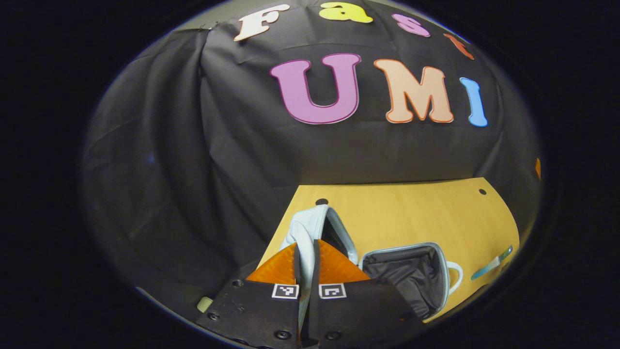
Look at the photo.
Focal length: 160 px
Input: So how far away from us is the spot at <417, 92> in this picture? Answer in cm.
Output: 38.6 centimeters
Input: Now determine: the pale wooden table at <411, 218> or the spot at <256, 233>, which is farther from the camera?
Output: the spot at <256, 233>
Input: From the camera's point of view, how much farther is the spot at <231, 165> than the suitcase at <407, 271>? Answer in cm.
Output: 41.5 centimeters
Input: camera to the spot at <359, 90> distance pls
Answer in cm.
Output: 43.3 centimeters
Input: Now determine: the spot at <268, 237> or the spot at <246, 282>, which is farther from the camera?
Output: the spot at <268, 237>
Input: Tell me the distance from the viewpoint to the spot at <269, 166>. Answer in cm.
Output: 72.0 centimeters
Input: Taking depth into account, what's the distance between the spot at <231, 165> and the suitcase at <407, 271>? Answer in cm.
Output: 83.0 centimeters
